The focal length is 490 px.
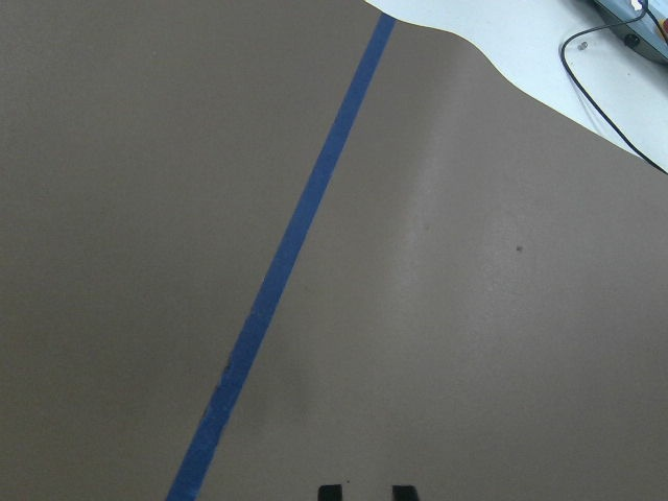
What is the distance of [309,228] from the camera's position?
23.9cm

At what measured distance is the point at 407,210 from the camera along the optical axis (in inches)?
10.30

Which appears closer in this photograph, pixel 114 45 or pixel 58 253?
pixel 58 253

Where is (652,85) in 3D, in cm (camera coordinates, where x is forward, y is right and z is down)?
(57.2, 37.7, -20.0)

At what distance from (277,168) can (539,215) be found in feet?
0.527

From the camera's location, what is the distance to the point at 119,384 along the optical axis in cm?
18.8

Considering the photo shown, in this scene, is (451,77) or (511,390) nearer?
(511,390)

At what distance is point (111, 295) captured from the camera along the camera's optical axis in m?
0.198

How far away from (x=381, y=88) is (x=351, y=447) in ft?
0.648

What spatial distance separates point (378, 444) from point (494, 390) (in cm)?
6.8

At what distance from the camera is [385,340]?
9.09 inches

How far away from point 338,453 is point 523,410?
0.100m

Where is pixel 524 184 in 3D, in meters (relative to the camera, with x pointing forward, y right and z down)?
(0.297, 0.116, -0.042)

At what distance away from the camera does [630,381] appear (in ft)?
0.892

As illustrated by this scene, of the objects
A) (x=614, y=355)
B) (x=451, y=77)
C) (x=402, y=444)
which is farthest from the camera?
(x=451, y=77)

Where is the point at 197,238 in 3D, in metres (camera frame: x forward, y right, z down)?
(0.219, -0.061, -0.007)

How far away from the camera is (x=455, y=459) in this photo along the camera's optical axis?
0.730 feet

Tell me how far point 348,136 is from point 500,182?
9.8cm

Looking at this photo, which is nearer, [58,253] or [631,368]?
[58,253]

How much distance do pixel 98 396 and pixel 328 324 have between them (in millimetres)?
98

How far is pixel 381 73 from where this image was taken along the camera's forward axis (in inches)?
11.43

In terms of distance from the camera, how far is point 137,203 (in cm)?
21.5

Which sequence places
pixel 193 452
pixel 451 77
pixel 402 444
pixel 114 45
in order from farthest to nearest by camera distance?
pixel 451 77
pixel 114 45
pixel 402 444
pixel 193 452
